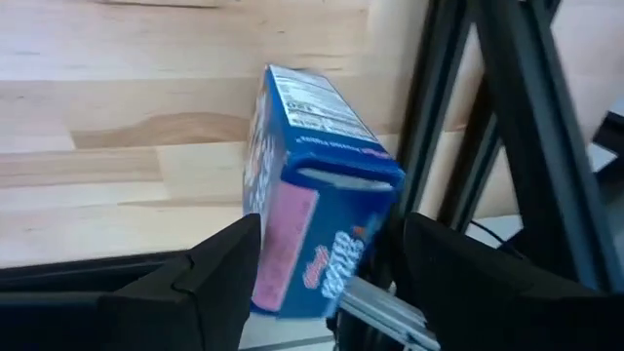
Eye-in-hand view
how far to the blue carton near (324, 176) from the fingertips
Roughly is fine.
20 mm.
